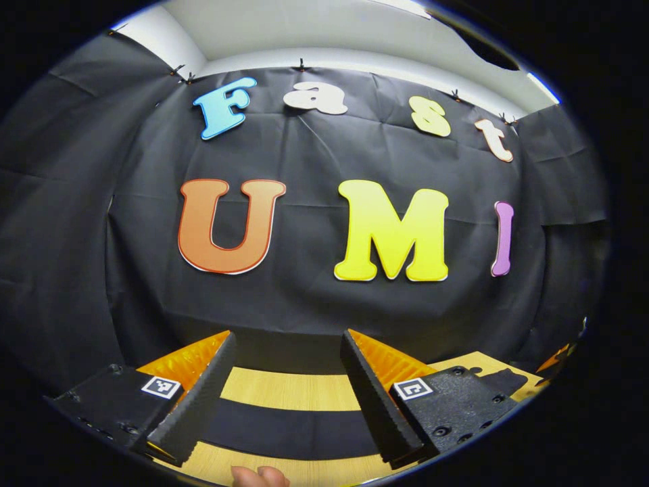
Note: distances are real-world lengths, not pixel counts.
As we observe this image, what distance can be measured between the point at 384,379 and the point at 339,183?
56.3cm

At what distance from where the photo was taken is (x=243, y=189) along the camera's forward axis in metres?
0.553

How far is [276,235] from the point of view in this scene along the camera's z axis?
546 mm

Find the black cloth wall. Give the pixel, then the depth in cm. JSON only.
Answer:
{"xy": [297, 304], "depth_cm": 52.2}

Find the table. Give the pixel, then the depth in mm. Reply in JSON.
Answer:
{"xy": [290, 389], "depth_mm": 445}

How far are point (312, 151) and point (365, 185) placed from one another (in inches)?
7.62

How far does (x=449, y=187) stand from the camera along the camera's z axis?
60.6cm

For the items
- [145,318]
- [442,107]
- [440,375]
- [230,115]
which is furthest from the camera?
[442,107]

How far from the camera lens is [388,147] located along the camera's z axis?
61.1 cm

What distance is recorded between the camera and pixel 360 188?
58.0cm

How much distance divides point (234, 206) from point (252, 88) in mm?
571

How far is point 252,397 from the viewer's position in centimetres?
37.7

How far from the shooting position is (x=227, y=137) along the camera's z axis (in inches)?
22.49

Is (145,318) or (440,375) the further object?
(145,318)

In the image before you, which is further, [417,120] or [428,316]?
[417,120]

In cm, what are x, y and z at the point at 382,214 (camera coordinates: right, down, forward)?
(15.9, -9.1, 57.2)

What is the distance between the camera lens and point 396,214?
575mm

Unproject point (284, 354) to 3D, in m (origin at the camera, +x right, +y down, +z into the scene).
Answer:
(-0.101, 0.344, 0.512)

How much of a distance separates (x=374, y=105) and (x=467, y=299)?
80.5 cm
